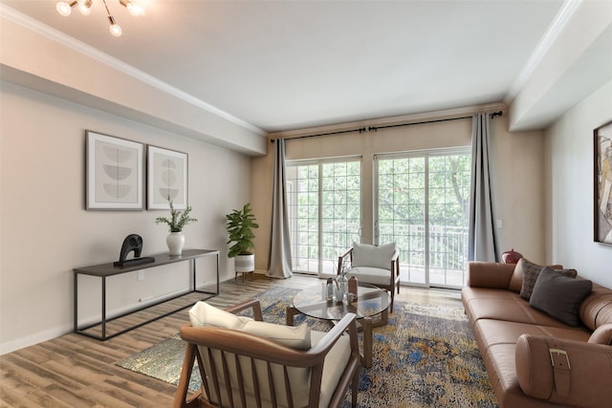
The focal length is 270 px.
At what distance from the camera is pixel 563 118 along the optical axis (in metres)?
3.23

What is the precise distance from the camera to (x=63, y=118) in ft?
9.27

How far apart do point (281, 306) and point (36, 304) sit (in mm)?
2494

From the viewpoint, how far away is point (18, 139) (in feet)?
8.29

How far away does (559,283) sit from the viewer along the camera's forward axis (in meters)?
2.23

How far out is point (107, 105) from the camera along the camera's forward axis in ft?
9.64

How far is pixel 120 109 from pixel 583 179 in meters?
4.98

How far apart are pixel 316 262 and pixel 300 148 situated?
2223mm

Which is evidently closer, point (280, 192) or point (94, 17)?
point (94, 17)

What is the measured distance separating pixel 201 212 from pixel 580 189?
194 inches

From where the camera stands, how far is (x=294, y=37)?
2.44 metres

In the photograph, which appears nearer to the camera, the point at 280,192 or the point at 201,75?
the point at 201,75

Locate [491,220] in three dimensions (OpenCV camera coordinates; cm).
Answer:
(260, 23, 385)

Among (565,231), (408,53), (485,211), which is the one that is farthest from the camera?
(485,211)

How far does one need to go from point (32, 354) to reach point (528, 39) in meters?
5.22

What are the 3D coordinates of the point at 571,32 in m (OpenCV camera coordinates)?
(2.03, -1.31, 2.09)

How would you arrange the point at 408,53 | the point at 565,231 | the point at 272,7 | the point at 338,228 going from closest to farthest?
the point at 272,7
the point at 408,53
the point at 565,231
the point at 338,228

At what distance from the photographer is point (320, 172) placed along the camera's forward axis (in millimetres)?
5219

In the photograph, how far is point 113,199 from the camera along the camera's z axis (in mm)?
3242

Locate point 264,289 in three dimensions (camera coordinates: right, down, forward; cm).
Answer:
(-68, 139, 446)

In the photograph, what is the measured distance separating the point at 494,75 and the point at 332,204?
2.99 m

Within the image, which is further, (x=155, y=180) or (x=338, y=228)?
(x=338, y=228)

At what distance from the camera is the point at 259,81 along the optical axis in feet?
10.7
